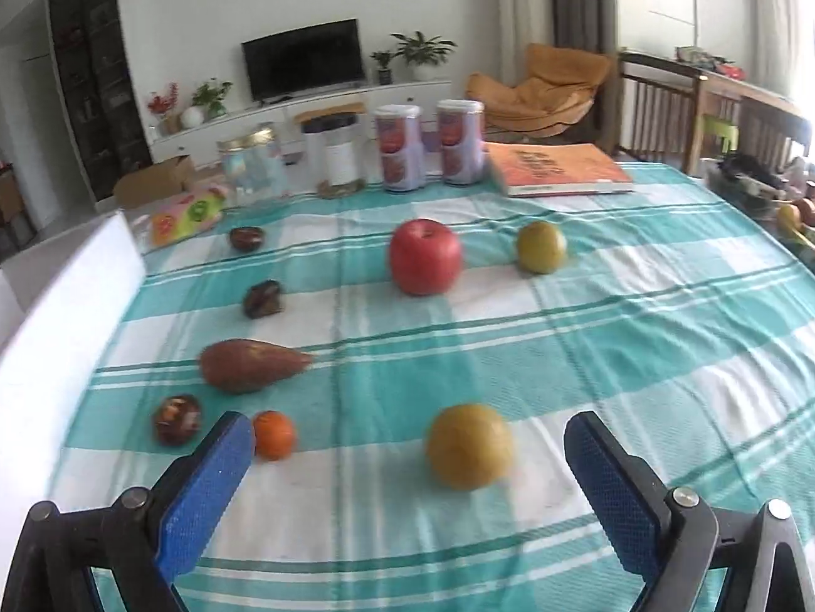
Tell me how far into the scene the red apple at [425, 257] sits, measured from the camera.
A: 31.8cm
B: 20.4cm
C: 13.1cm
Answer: A
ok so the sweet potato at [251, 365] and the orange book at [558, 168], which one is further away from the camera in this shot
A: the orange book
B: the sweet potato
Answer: A
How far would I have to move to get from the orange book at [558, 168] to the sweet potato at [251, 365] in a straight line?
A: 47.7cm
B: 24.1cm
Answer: A
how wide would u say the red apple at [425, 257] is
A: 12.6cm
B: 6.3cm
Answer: B
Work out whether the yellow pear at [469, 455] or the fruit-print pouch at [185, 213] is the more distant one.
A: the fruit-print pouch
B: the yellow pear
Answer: A
